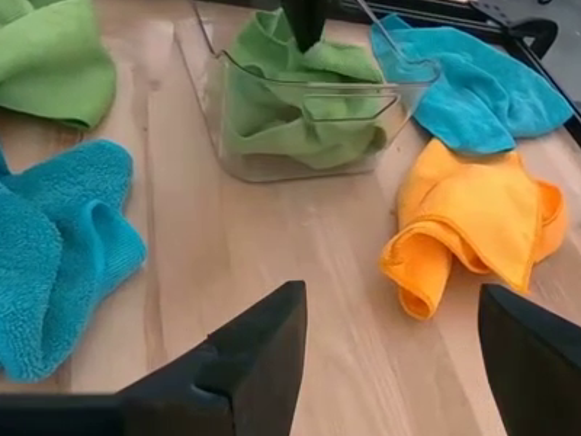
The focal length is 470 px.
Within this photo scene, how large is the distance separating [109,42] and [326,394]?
35.8 centimetres

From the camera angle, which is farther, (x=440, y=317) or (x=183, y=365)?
(x=440, y=317)

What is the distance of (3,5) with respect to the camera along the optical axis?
1.273 ft

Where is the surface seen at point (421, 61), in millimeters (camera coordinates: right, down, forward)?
(146, -173, 509)

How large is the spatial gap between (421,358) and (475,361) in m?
0.043

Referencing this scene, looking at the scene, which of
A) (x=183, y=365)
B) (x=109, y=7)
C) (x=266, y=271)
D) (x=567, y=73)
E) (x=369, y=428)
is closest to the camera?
(x=183, y=365)

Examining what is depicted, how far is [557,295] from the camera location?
1.240 feet

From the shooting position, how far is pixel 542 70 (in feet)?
1.953

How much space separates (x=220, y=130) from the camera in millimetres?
356

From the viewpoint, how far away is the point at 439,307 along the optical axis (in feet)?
1.130

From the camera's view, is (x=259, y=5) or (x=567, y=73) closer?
(x=259, y=5)

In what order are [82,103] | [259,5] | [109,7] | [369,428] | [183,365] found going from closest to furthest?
[183,365], [369,428], [82,103], [109,7], [259,5]

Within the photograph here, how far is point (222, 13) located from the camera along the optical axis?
0.524 metres

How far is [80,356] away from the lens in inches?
10.77

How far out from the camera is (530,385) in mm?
76

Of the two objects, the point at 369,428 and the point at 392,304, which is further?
the point at 392,304

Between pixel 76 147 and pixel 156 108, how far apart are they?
0.241ft

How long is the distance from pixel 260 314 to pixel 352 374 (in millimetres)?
232

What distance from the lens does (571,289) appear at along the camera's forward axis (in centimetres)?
38.5

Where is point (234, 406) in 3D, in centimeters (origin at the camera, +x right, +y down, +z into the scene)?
(-0.7, 2.3, 6.0)

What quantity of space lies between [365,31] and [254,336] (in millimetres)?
566

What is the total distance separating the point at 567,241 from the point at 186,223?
347 mm

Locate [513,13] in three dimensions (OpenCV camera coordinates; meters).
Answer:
(1.394, -1.280, 2.785)
